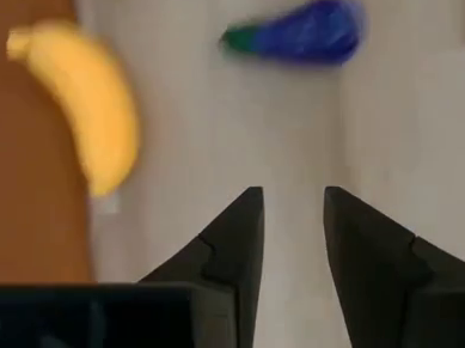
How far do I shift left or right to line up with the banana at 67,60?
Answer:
Left by 11.3 centimeters
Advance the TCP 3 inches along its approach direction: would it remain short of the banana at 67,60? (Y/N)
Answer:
Y
